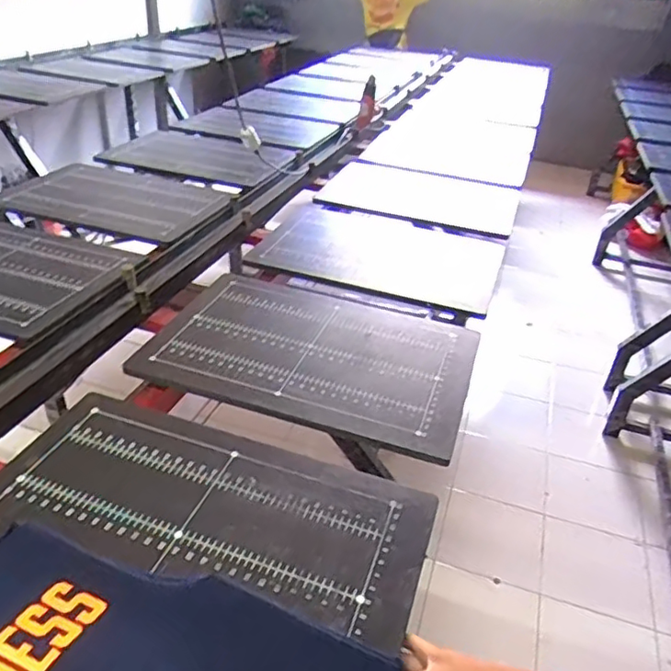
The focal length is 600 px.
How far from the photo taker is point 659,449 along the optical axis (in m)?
2.247

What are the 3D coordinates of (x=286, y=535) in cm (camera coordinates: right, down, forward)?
(-6.6, 26.8, 80.8)

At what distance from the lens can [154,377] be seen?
3.625 ft

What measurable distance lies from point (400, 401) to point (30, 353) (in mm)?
677

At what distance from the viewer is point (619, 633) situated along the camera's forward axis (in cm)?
167.3

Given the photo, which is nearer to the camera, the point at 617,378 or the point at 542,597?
the point at 542,597

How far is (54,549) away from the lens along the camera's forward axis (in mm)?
745

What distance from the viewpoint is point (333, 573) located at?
0.771 m

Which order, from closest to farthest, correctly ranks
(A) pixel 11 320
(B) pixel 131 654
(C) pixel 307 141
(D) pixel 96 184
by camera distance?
(B) pixel 131 654, (A) pixel 11 320, (D) pixel 96 184, (C) pixel 307 141

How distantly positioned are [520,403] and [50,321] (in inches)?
81.11

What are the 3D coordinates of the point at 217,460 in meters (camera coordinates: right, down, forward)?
(-0.181, 0.193, 0.924)

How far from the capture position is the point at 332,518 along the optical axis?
0.847 metres

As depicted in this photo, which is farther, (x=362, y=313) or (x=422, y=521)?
(x=362, y=313)

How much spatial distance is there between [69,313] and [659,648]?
68.24 inches

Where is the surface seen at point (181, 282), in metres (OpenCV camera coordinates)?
(-0.416, -0.143, 1.626)

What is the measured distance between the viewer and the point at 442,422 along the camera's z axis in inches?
41.00

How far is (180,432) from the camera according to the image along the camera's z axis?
3.147ft

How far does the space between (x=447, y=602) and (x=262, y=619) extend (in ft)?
4.016

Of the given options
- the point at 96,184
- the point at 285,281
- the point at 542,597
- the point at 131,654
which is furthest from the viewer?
the point at 96,184

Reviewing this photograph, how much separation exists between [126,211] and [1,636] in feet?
4.539

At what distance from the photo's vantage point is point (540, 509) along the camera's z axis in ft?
6.909

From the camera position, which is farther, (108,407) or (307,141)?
(307,141)

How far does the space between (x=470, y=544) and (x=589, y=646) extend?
52.2 cm
